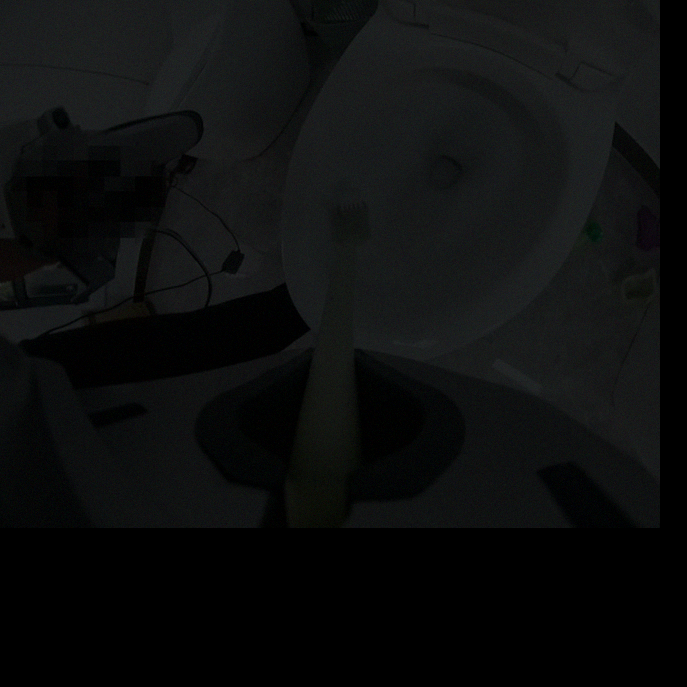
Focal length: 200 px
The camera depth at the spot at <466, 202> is 33 cm.
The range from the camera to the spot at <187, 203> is 101 cm.
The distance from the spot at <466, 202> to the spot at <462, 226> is 6 cm.
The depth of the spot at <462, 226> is 31 cm.
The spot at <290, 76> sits 54 cm from the camera.
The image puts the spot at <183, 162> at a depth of 95 cm.
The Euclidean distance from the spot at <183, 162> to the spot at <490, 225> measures 140 cm.
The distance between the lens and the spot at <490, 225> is 27 cm.
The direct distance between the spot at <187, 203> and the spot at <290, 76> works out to 89 cm.
